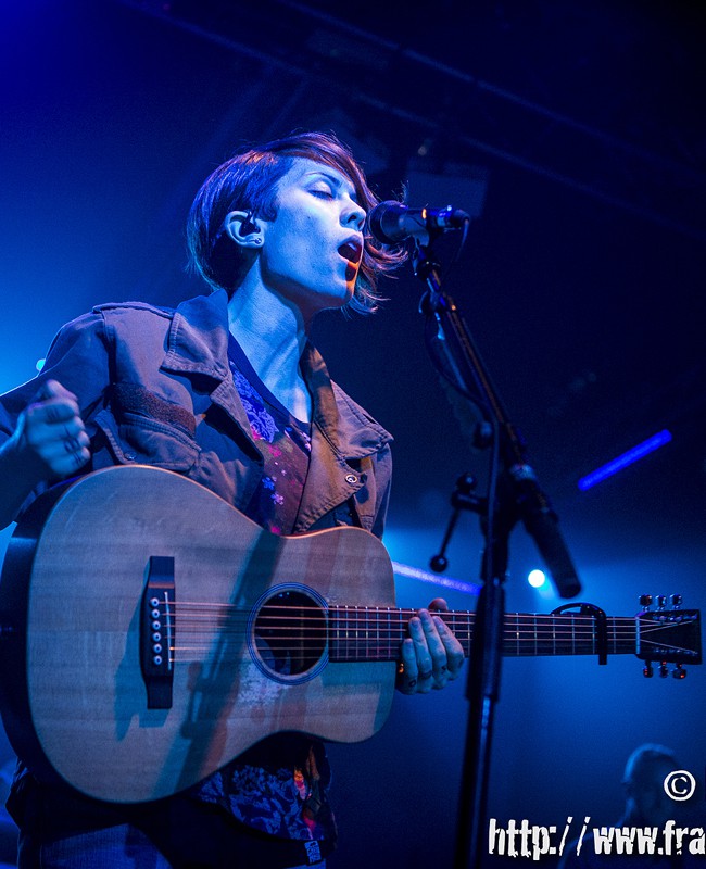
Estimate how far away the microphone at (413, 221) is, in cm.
211.3
